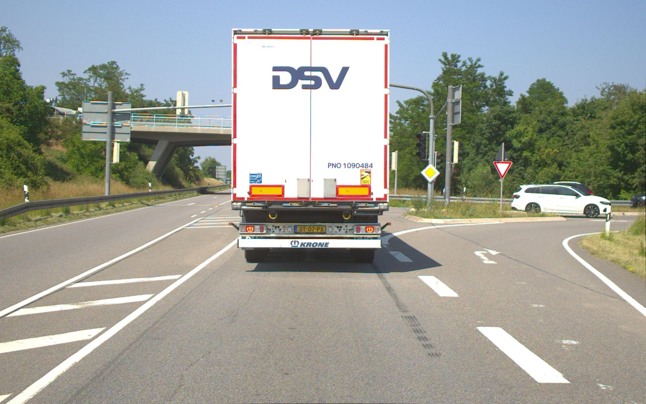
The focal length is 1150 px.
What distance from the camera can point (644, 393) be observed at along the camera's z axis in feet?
27.9

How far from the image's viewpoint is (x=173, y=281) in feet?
56.2

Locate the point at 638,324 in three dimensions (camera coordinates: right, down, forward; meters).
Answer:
(3.50, 1.38, 12.68)

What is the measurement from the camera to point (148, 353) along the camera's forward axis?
997 centimetres

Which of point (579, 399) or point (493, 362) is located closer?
point (579, 399)

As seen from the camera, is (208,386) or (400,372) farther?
(400,372)

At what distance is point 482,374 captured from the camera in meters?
9.36

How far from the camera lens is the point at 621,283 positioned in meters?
18.1

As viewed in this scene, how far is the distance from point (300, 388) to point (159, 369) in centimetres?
142

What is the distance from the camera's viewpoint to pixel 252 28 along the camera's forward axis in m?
18.4

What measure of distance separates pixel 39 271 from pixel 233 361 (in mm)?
9523

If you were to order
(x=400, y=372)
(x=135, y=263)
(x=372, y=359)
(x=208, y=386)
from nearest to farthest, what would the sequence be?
(x=208, y=386) → (x=400, y=372) → (x=372, y=359) → (x=135, y=263)

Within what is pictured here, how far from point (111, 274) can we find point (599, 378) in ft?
34.5

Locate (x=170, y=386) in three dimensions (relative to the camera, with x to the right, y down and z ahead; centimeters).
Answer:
(-112, 139, 857)

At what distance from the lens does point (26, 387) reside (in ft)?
27.5

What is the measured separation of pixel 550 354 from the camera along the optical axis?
1043 cm

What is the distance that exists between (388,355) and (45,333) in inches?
135

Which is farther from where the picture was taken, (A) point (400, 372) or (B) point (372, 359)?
(B) point (372, 359)

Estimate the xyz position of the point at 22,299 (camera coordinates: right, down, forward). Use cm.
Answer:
(-374, 126, 1444)

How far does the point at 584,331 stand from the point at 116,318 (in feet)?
16.4

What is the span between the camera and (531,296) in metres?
15.6

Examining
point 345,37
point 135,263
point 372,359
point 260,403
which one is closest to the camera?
point 260,403

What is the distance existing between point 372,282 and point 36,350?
8567 millimetres
